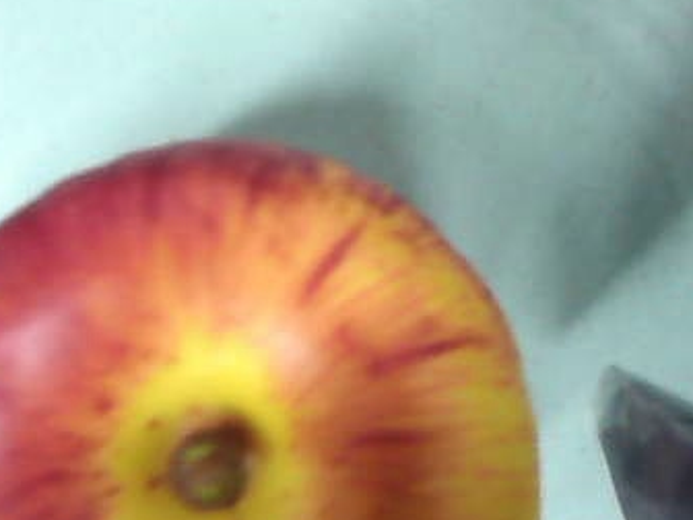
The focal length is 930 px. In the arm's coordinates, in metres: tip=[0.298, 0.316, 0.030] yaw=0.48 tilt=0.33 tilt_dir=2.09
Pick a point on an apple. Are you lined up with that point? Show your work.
Apple: pixel (207, 413)
Spot straight below the gripper: (283, 393)
Gap right in the picture: about -0.007 m
Gap up in the picture: about 0.010 m, after correcting for the viewing angle (in raw pixels, the point is below the landing spot)
Picture right, in the arm's axes = (cos(yaw), sin(yaw)) = (cos(0.48), sin(0.48)) = (0.887, 0.462)
Picture up, in the arm's axes = (-sin(yaw), cos(yaw)) = (-0.462, 0.887)
Move = gap right * picture right + gap up * picture up = -0.007 * (0.887, 0.462) + 0.010 * (-0.462, 0.887) = (-0.011, 0.006) m
New position = tip + move = (0.298, 0.316) + (-0.011, 0.006) = (0.287, 0.322) m
Length of the move = sqrt((-0.011)^2 + 0.006^2) = 0.013 m
Lined up (within 0.02 m)? 0.013 < 0.02, so yes
